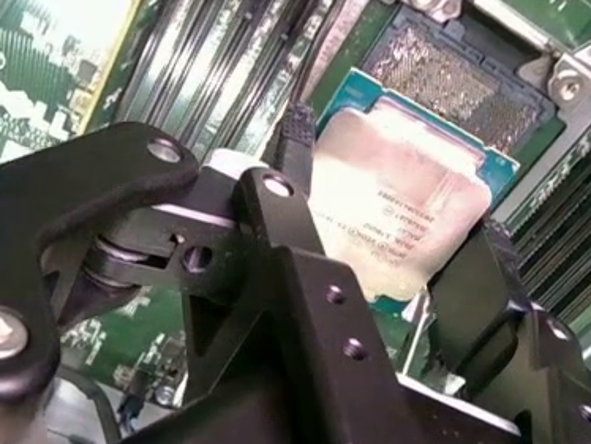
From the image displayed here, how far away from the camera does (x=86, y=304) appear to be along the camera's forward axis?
9.8cm

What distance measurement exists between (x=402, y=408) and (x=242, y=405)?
1.8cm

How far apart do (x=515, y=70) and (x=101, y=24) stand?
0.109 m

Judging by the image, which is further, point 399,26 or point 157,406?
point 157,406

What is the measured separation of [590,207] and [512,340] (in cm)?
8.8

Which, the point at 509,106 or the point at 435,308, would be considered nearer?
the point at 435,308

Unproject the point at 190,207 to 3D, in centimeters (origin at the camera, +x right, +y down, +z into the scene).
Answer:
(-1.7, -0.2, 10.4)

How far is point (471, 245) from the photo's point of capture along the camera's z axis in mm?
145

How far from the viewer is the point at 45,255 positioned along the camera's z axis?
0.079 meters

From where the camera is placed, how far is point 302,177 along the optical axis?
12.3 centimetres

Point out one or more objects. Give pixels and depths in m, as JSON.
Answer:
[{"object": "open socket", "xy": [457, 82], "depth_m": 0.166}, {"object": "cpu", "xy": [400, 222], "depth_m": 0.145}]

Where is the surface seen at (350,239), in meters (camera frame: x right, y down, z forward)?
(0.013, 0.004, 0.147)

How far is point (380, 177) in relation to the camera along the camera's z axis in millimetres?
140

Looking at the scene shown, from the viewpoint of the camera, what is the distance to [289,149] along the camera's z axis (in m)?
0.129

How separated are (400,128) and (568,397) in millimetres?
68

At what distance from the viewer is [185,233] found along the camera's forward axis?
0.336 ft

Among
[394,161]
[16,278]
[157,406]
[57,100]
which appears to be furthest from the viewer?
[157,406]

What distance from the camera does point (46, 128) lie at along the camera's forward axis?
0.185 metres
